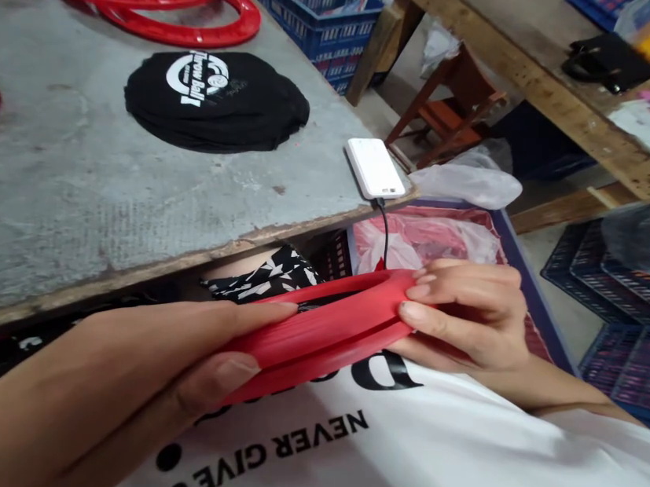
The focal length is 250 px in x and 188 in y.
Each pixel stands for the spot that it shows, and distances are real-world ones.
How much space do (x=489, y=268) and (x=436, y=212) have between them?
827 mm

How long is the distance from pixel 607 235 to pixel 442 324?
1.656 meters

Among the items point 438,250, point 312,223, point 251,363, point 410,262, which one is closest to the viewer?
point 251,363

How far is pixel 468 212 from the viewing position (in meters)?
0.931

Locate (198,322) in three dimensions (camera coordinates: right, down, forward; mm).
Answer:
(-52, 43, 101)

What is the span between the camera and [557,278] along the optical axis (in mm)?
1315

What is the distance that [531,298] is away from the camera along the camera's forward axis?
78.9cm

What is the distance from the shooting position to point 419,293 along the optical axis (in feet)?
0.472

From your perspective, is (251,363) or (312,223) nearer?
(251,363)

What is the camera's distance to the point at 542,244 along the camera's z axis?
1451 mm

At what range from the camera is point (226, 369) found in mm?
93

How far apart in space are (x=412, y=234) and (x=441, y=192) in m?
0.204

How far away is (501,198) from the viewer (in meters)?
0.756

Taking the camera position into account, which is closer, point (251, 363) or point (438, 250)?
point (251, 363)

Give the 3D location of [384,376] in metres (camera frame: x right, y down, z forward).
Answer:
(0.040, 0.119, 0.168)

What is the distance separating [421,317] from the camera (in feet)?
0.425

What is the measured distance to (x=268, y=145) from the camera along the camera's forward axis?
1.288 feet

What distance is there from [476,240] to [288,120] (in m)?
0.792

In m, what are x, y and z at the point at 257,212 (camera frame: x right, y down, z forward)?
(-0.097, -0.060, 0.354)

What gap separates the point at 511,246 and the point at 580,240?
2.975 feet

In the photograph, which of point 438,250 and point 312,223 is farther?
point 438,250

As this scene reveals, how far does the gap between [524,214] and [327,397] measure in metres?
1.237

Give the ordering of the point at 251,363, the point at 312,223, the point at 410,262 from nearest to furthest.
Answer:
the point at 251,363 < the point at 312,223 < the point at 410,262
